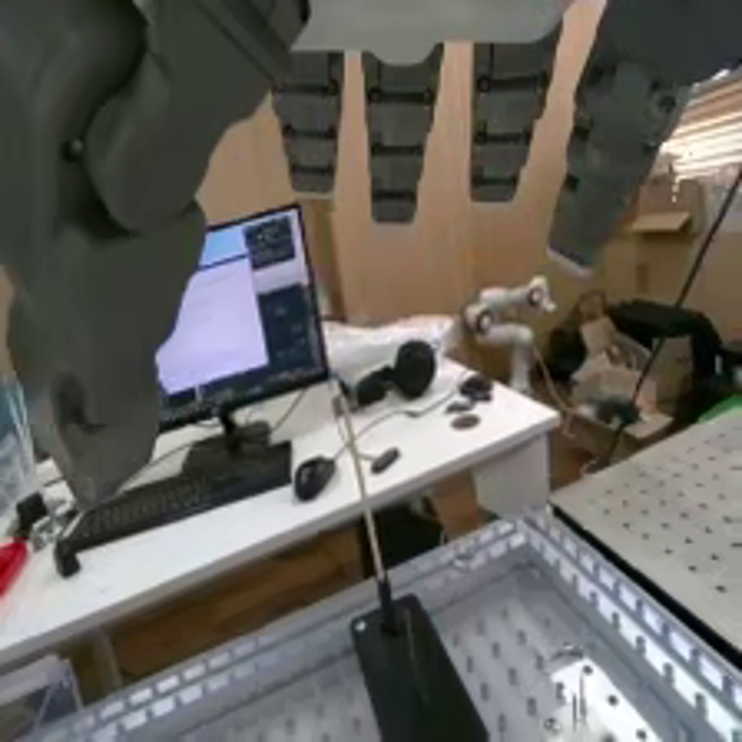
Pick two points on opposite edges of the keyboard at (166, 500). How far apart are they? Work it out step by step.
Real size ≈ 43.5 cm
Endpoints: (70, 532), (291, 461)
Size in pixels = √((291 - 70)² + (532 - 461)²) = 232 px
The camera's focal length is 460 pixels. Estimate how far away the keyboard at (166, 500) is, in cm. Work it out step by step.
Distance from the camera = focal length · real size / size in pixels = 460 · 43.5 / 232 = 86.2 cm
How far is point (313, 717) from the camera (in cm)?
36.1
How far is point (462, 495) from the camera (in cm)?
200.5
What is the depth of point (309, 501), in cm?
80.1
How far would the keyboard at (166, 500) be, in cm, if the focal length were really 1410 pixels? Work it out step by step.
Distance from the camera = focal length · real size / size in pixels = 1410 · 43.5 / 232 = 264.4 cm
